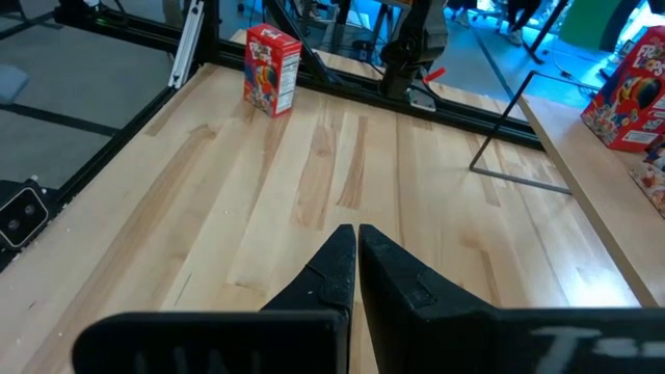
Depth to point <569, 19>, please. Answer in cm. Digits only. 422.6
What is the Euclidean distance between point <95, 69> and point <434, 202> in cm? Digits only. 236.8
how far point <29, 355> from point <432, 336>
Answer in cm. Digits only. 34.1
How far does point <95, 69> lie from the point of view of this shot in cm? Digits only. 206.2
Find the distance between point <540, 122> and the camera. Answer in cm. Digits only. 42.1
